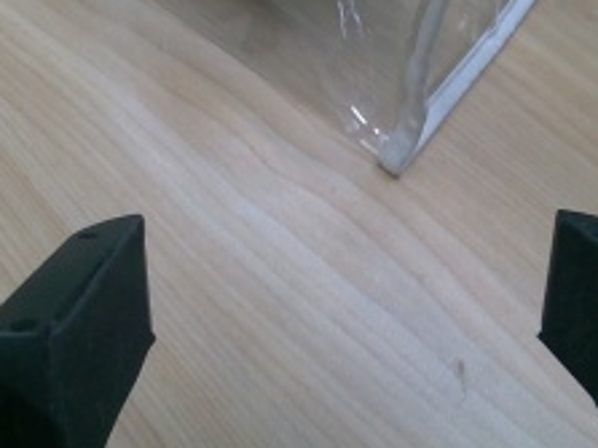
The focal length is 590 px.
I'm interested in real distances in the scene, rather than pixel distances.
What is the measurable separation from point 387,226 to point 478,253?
0.116ft

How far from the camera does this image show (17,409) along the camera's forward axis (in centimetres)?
6.5

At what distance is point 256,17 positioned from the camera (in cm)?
25.2

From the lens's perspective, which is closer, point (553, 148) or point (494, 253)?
point (494, 253)

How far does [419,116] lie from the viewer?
220 mm

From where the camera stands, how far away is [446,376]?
0.631ft

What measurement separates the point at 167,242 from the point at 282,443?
75mm

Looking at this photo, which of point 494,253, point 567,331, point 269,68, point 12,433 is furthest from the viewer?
point 269,68

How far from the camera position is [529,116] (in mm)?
250

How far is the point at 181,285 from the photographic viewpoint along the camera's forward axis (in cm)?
19.2

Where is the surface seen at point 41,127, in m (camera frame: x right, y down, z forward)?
(-0.093, -0.035, 0.210)

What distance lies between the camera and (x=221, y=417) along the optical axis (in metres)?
0.175

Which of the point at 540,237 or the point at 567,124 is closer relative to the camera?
the point at 540,237

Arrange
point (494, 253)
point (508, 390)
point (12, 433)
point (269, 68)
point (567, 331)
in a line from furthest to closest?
point (269, 68)
point (494, 253)
point (508, 390)
point (567, 331)
point (12, 433)

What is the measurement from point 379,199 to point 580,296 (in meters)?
0.133

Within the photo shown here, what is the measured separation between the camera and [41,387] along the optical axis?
64 millimetres

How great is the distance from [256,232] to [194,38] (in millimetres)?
92

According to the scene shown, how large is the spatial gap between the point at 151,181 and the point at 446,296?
112mm

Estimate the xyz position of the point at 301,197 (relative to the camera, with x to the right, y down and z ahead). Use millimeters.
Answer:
(1, -10, 214)

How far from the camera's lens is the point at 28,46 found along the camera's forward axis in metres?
0.225

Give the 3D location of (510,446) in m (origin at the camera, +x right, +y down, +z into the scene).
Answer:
(0.067, 0.070, 0.186)

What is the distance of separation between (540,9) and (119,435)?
0.875 feet

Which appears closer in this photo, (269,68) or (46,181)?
(46,181)
